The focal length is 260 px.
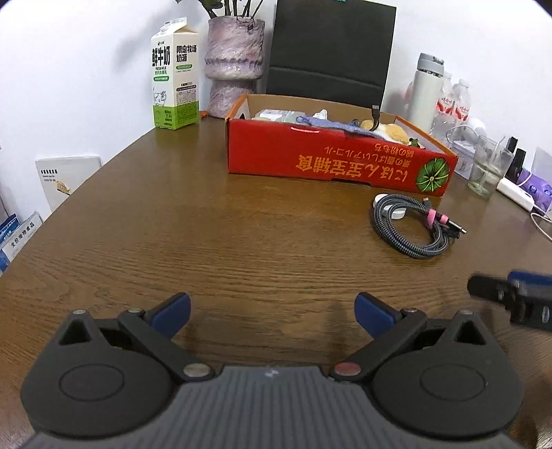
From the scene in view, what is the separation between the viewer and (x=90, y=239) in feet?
0.661

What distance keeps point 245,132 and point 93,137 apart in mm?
721

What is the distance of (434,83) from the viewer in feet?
1.310

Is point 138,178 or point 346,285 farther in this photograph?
point 138,178

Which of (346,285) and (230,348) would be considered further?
(346,285)

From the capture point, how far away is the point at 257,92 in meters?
0.539

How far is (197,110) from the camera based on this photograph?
48.1cm

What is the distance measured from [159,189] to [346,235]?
8.36 inches

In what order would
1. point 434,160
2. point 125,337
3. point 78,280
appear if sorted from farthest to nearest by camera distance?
point 434,160
point 78,280
point 125,337

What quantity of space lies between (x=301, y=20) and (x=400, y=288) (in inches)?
20.38

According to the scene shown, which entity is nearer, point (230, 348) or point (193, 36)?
point (230, 348)

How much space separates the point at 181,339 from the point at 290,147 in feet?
0.767

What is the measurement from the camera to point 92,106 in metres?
0.601

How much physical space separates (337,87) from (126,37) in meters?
0.598

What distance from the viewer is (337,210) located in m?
0.272

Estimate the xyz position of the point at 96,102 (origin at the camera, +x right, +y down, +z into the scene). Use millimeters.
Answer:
(-555, -405, 594)

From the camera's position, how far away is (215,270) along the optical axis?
19.2 cm

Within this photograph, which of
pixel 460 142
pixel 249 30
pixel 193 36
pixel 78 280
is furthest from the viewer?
pixel 460 142

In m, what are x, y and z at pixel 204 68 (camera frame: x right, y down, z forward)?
(-0.172, -0.404, 0.531)

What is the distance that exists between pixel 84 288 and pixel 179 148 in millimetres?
282

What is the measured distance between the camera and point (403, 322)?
0.084 m

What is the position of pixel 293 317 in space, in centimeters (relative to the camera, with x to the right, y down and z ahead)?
(1.3, 5.7, 16.6)

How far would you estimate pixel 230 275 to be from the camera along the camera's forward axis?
0.190 meters
